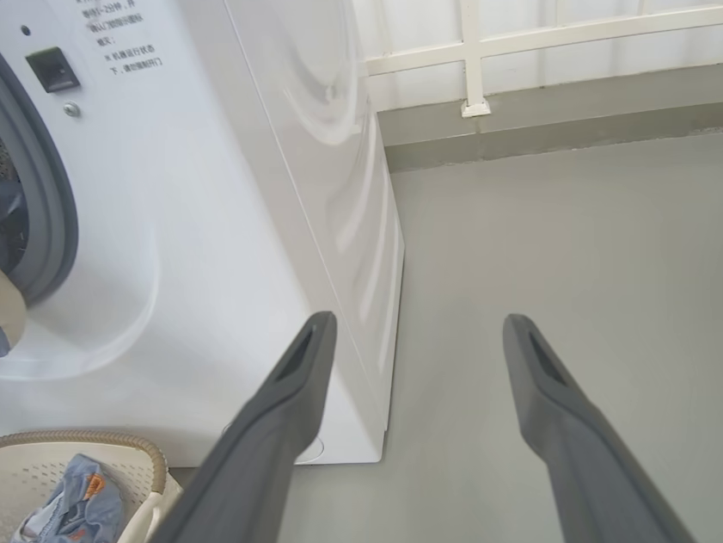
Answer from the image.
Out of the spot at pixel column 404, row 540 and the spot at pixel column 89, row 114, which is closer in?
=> The spot at pixel column 89, row 114, it seems.
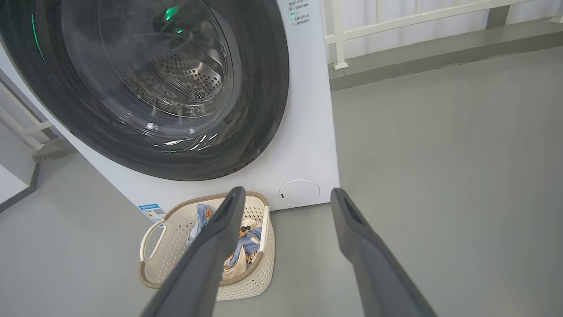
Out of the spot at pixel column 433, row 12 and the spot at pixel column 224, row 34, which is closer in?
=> The spot at pixel column 224, row 34, it seems.
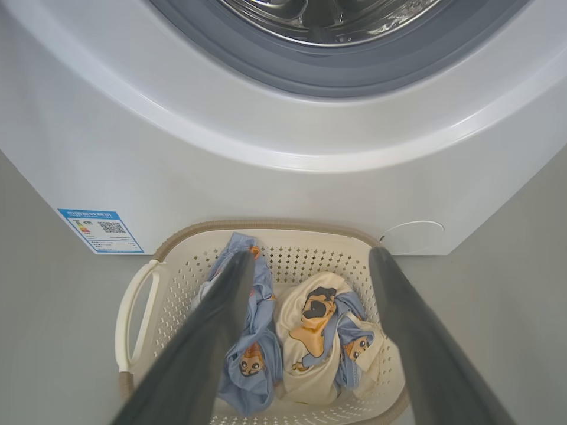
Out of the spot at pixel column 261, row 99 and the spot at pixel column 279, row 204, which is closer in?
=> The spot at pixel column 261, row 99, it seems.
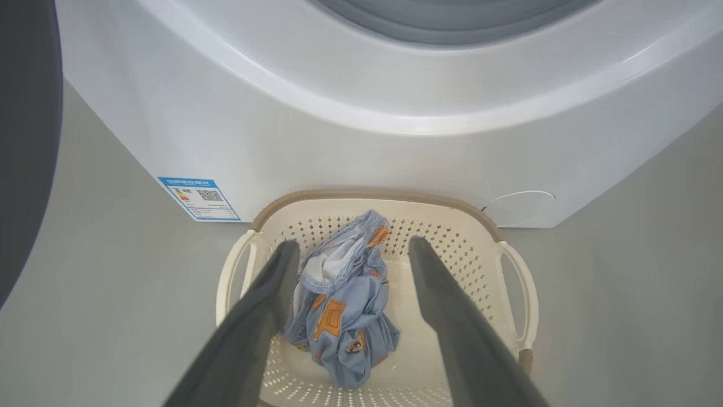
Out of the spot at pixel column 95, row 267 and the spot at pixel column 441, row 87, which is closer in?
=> The spot at pixel column 441, row 87, it seems.
